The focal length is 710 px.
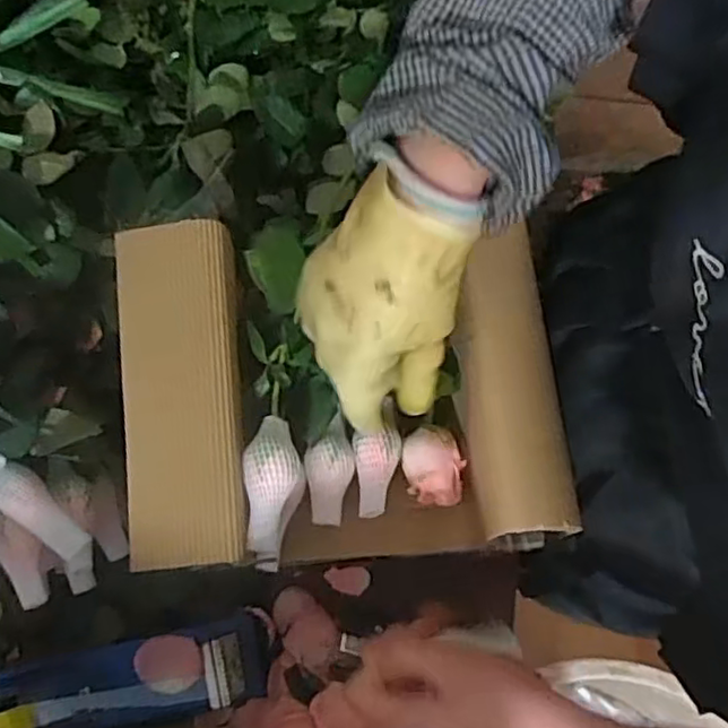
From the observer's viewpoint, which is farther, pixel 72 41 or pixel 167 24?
pixel 167 24

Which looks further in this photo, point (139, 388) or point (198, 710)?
point (198, 710)

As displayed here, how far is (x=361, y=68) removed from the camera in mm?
561

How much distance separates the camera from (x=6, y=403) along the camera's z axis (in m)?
0.452

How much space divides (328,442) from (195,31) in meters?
0.418

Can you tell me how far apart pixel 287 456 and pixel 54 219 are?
0.245 meters

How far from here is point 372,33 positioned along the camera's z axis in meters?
0.642

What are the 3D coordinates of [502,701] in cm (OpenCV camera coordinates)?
(7.4, 18.0, 37.2)

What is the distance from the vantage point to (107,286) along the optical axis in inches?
22.15

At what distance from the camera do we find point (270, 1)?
685 millimetres

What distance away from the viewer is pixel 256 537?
0.420 meters

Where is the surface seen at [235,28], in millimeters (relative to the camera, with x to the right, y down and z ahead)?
(-120, -312, 689)

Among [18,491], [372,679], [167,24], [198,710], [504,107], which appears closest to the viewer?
[504,107]

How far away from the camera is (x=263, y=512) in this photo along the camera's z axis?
42.2 cm

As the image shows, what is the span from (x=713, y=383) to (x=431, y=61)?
19.4cm

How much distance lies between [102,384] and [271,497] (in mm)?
194

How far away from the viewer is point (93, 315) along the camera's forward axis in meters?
0.547

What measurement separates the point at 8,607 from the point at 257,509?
26.8 cm

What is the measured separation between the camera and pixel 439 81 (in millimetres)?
343

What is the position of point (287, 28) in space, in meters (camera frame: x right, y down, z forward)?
(-0.071, -0.309, 0.683)

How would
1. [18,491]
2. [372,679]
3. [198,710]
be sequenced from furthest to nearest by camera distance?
[198,710] > [18,491] > [372,679]

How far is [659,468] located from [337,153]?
0.325 m
